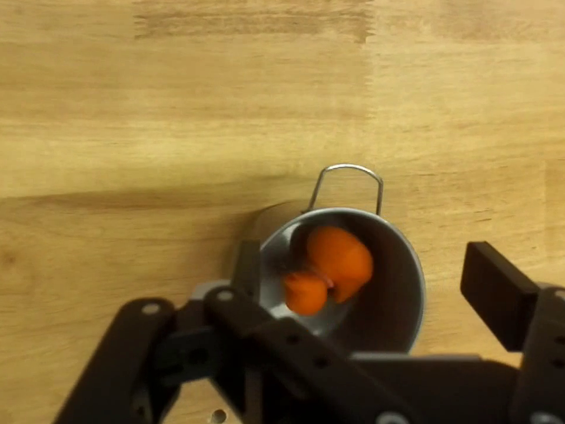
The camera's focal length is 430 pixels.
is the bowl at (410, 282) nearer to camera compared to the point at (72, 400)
no
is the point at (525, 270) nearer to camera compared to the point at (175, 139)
no
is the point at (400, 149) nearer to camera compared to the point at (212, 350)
no
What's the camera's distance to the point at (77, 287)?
approximately 0.236 m
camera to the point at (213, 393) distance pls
approximately 0.263 m
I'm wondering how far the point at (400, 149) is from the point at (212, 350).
approximately 0.197 m
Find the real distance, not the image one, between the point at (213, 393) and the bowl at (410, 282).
approximately 0.138 m
